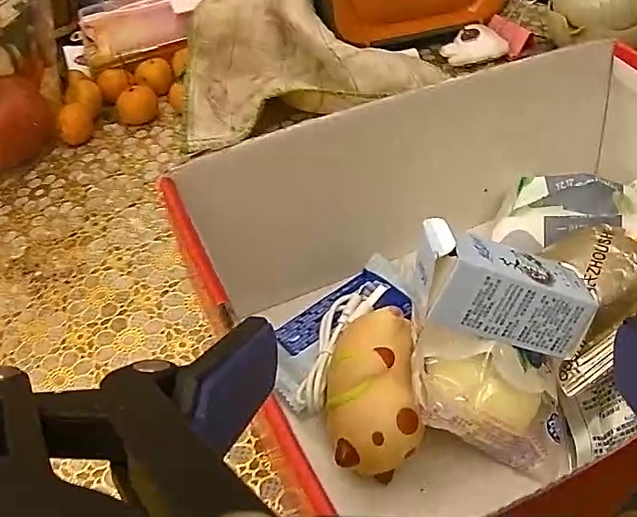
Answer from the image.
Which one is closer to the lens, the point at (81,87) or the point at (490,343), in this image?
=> point at (490,343)
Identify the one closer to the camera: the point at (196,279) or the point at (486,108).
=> point at (196,279)
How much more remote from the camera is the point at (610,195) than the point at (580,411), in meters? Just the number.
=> 0.051
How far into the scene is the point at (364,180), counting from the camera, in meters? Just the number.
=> 0.361
